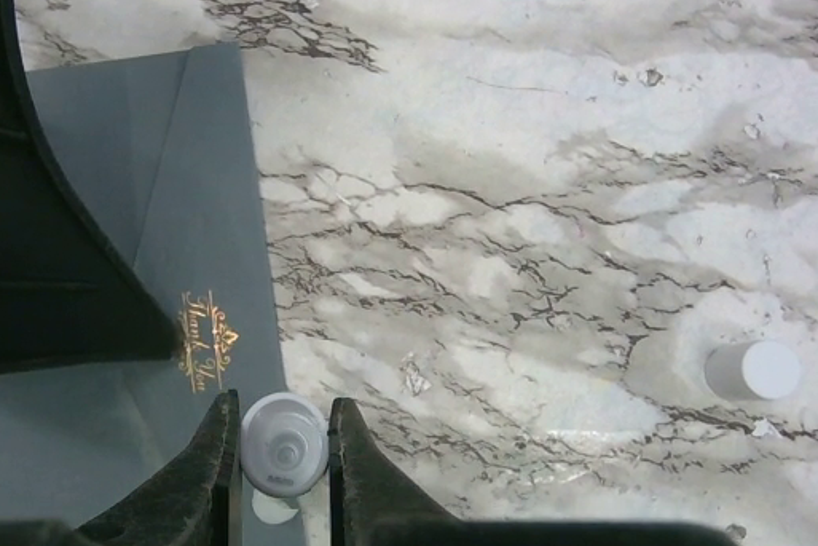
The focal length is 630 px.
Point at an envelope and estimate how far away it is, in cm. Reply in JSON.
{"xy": [149, 134], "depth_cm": 23.2}
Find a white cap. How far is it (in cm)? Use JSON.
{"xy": [283, 455], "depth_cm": 12.4}
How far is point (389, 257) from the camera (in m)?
0.227
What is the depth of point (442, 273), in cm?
22.6
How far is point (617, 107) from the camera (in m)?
0.233
